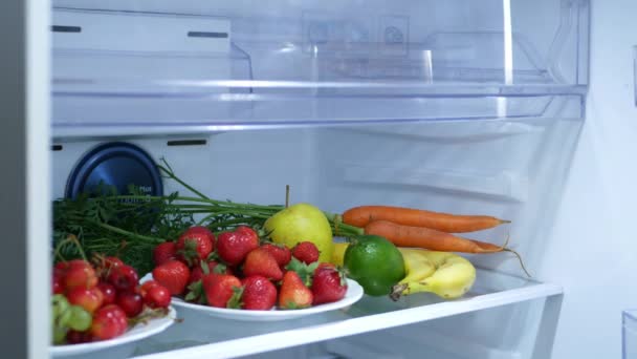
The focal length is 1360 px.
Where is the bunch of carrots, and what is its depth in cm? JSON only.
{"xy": [426, 229], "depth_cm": 153.9}
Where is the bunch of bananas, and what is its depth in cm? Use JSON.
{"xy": [427, 272], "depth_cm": 144.1}
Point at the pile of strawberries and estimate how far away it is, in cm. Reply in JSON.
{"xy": [245, 272], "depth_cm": 132.6}
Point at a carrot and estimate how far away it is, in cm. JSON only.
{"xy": [434, 239], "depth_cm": 152.5}
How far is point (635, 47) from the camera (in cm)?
140.7
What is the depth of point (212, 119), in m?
1.239
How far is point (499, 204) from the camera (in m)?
1.560
